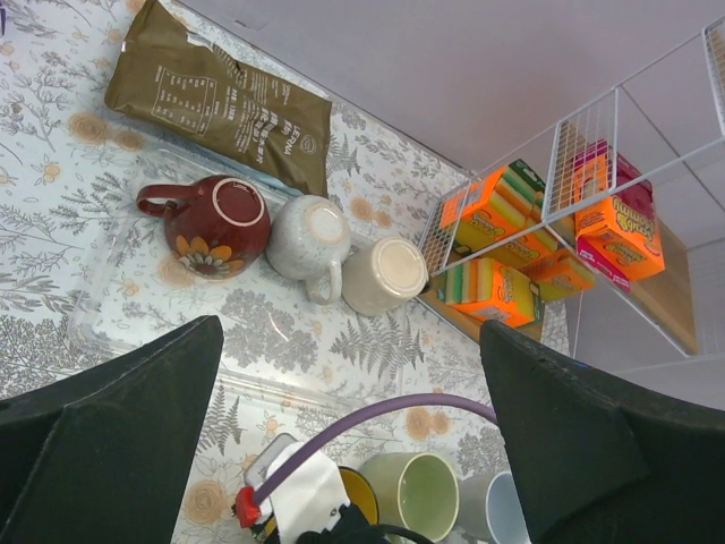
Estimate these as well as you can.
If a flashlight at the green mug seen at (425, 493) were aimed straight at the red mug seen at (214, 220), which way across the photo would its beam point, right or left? Left
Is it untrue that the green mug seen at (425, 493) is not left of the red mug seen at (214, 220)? No
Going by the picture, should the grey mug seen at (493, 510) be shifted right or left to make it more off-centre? Right
